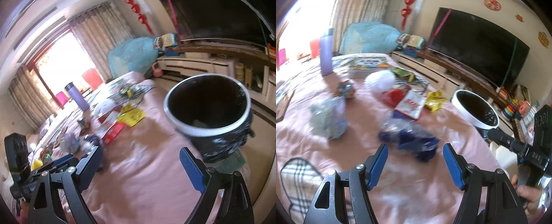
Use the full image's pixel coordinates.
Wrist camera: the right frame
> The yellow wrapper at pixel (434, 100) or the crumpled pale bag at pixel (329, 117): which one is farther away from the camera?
My answer is the yellow wrapper.
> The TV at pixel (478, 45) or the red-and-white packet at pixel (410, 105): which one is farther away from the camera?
My answer is the TV.
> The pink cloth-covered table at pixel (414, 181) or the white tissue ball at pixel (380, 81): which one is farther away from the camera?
My answer is the white tissue ball.
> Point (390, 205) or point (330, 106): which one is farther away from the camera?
My answer is point (330, 106).
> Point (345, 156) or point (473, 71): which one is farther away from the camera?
My answer is point (473, 71).
